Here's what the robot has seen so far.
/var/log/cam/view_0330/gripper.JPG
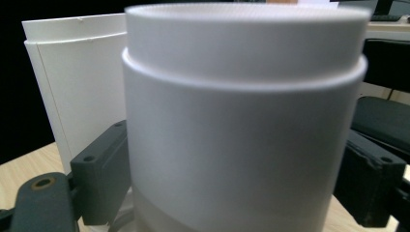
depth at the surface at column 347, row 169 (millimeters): 73
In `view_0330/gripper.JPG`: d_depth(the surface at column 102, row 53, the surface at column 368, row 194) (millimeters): 47
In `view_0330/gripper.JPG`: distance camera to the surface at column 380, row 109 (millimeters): 920
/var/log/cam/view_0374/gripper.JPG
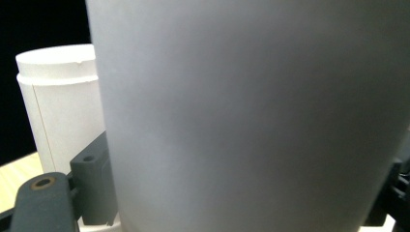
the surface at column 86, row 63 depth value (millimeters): 109
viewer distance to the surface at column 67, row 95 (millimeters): 109
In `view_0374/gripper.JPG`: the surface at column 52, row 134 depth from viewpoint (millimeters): 115
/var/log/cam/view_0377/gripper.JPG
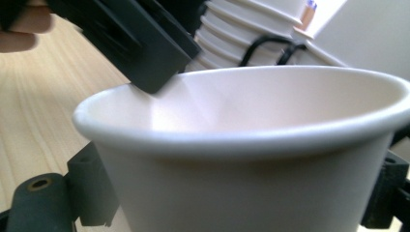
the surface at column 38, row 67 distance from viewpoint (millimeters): 242
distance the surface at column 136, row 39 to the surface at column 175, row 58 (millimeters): 17
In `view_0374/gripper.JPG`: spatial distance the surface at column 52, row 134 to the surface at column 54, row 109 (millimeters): 15
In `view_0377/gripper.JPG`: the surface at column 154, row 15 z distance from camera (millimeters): 137
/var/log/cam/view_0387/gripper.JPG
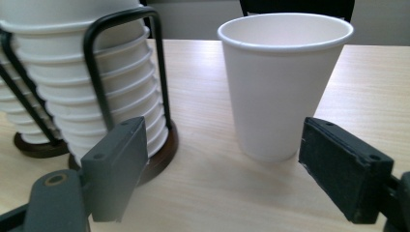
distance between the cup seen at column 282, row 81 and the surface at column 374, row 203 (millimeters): 82
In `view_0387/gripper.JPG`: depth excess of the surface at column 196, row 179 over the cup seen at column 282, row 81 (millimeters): 47
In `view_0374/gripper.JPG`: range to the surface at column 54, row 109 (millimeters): 110
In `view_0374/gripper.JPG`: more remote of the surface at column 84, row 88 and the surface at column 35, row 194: surface at column 84, row 88
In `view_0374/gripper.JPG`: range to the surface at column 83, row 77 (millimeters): 110
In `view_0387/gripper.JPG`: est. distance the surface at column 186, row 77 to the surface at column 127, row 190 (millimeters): 283
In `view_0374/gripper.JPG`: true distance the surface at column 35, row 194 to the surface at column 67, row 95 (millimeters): 63
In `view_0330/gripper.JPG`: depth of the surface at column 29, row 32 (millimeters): 108
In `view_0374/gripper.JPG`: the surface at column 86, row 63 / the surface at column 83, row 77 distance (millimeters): 8
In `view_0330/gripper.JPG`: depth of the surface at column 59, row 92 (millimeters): 116
